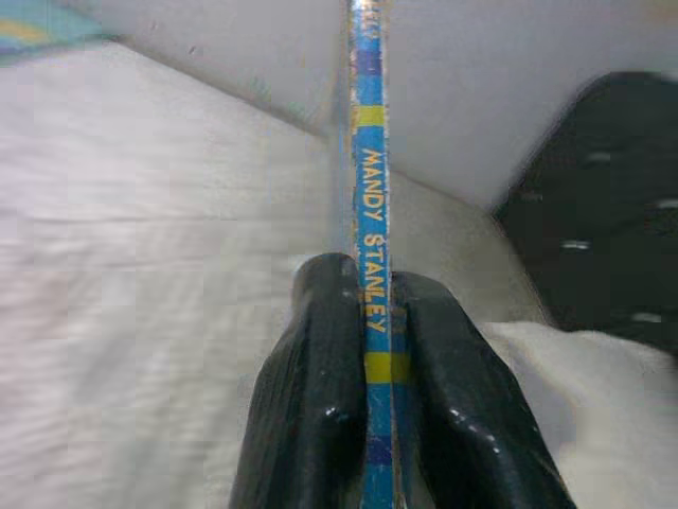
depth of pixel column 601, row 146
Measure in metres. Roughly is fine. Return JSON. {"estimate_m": 1.01}
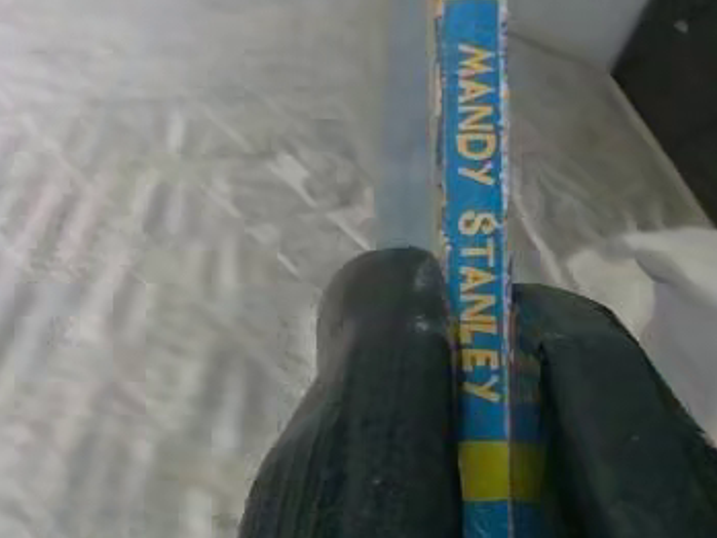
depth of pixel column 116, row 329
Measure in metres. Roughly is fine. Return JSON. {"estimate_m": 0.58}
